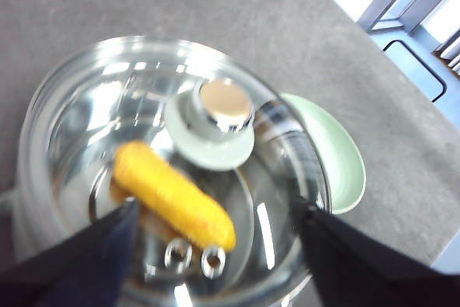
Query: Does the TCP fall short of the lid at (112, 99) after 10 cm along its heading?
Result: Yes.
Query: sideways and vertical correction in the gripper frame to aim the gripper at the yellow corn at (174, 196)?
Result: It's 3.5 cm to the left and 7.2 cm down.
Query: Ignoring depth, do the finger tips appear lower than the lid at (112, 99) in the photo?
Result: Yes.
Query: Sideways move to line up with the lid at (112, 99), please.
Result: It's 9.2 cm to the left.
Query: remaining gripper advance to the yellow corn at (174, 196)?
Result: Something like 13.6 cm.
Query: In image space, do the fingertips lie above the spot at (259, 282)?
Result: Yes.
